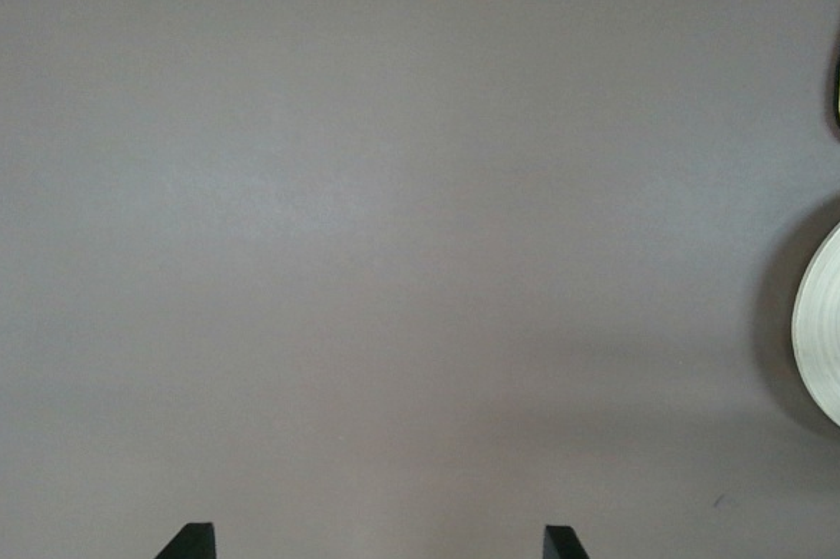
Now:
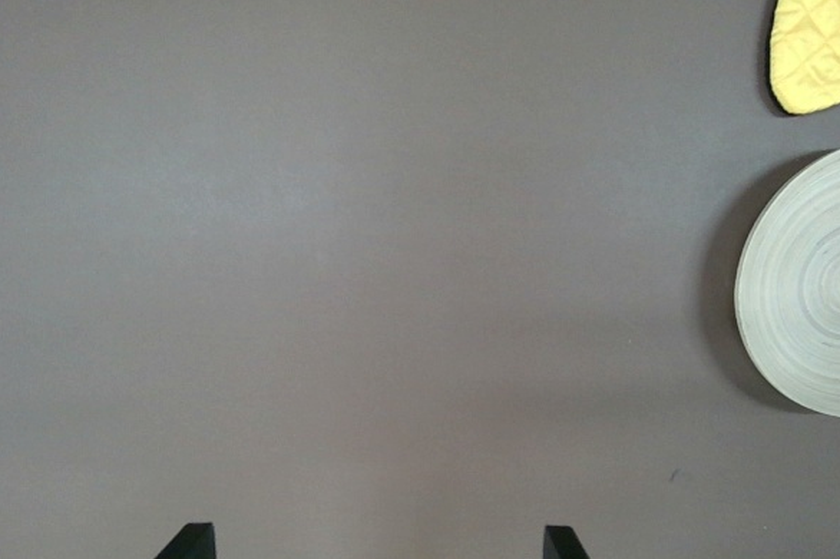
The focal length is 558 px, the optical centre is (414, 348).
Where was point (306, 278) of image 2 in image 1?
[362, 283]
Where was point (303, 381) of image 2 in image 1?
[352, 384]
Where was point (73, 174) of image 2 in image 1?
[147, 172]
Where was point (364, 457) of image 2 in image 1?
[407, 463]
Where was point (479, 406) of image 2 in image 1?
[525, 419]
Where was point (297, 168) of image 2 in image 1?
[361, 176]
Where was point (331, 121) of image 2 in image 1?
[397, 132]
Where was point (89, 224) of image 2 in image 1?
[158, 221]
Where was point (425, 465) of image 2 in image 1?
[467, 474]
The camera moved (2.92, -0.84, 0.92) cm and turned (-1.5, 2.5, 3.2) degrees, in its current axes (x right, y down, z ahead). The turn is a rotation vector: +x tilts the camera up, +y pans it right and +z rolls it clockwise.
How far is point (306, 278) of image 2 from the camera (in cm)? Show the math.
Match in image 1: (362, 283)
Lens distortion: small
With the camera's turn undone = (362, 283) rotated by (1.5, -2.5, -3.2) degrees = (333, 271)
Parallax in x = 333 - 306 = 27 px
Pixels from centre = 333 - 414 = -81 px
Depth = (focal length * move right - pixels from centre * move ahead) / parallax = (558 * 2.92 - (-81) * 0.92) / 27 = (1629.36 - (-74.52)) / 27 = 1703.88 / 27 = 63.1 cm
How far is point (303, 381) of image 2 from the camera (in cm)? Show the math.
Match in image 1: (352, 384)
Lens distortion: small
With the camera's turn undone = (352, 384) rotated by (1.5, -2.5, -3.2) degrees = (329, 374)
Parallax in x = 329 - 303 = 26 px
Pixels from centre = 329 - 414 = -85 px
Depth = (focal length * move right - pixels from centre * move ahead) / parallax = (558 * 2.92 - (-85) * 0.92) / 26 = (1629.36 - (-78.2)) / 26 = 1707.56 / 26 = 65.7 cm
